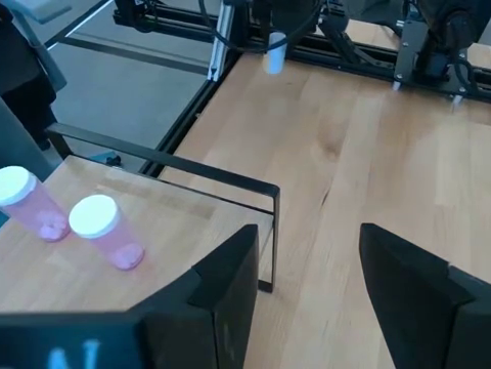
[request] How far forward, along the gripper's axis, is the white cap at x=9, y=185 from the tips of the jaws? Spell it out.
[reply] ten centimetres
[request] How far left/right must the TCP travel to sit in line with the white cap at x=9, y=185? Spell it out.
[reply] eighteen centimetres to the left
